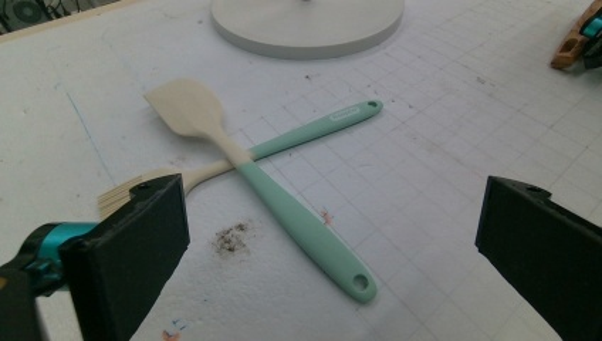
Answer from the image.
The actual length of the teal handle at <324, 247> is close to 0.11m.
The depth of the spatula at <185, 103> is 0.22m.
